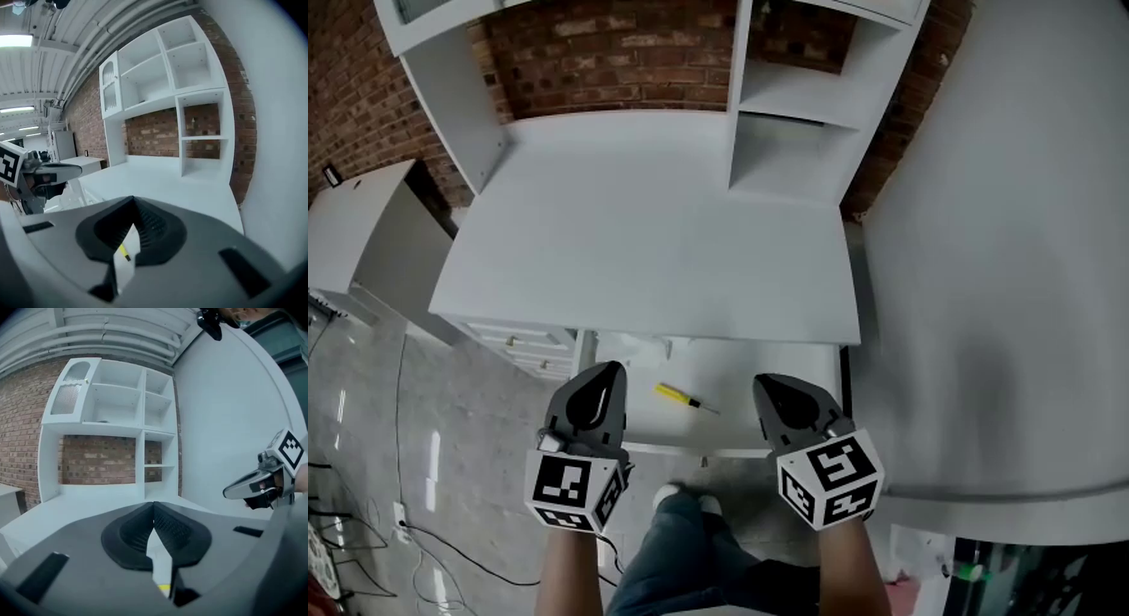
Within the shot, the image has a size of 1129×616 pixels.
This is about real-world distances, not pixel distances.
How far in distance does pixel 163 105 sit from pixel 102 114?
1.948 ft

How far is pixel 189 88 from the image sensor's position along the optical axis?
441mm

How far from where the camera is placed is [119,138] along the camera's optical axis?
3.252 feet

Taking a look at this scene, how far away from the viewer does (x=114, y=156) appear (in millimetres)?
934

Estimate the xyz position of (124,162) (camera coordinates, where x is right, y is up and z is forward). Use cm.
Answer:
(-34.2, -10.5, 102.8)

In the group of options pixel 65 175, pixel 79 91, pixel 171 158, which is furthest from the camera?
pixel 79 91

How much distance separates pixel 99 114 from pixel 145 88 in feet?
3.09

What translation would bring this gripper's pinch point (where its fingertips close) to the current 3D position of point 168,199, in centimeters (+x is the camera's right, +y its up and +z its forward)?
(9.8, -15.2, 29.0)

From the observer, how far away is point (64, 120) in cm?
220.2

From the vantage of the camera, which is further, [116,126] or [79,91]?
[79,91]

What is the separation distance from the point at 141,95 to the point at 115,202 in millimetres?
981

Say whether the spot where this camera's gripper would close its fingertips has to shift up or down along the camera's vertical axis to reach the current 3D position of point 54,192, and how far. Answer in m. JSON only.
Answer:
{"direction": "down", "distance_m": 0.042}

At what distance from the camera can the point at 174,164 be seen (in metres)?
0.81

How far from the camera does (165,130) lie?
0.87m

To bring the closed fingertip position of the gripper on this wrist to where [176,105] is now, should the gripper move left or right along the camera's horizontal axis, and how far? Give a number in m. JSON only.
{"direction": "right", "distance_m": 0.170}

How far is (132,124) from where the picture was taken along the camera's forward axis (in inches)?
40.32

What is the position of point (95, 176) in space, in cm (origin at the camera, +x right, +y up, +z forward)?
(-47.2, -19.1, 64.0)

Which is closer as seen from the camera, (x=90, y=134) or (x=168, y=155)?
(x=168, y=155)

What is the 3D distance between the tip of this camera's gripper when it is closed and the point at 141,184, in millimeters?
455

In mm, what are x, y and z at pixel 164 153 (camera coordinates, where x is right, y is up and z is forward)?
(107, 9, 928)

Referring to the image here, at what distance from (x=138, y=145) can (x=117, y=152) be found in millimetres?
260

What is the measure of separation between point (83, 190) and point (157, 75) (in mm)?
1213

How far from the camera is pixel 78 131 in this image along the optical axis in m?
1.74

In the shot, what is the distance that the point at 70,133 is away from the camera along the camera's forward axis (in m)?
1.81

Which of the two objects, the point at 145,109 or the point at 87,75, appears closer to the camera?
the point at 145,109

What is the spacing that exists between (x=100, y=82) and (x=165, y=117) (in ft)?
2.58

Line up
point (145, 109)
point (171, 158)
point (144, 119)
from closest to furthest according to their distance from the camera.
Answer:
point (145, 109) → point (171, 158) → point (144, 119)
